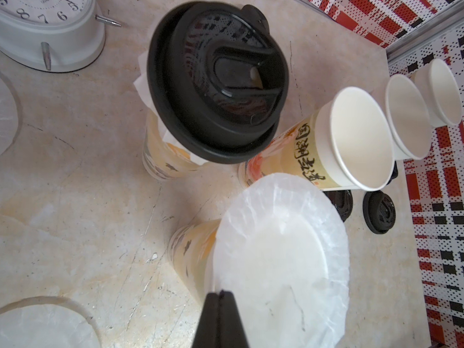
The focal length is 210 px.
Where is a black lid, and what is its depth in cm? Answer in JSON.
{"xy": [217, 81], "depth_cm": 11.1}
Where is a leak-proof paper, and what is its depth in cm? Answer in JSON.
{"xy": [283, 259], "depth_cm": 11.3}
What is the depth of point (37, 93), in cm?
23.0
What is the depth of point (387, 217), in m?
0.45
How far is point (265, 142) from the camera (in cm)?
13.3
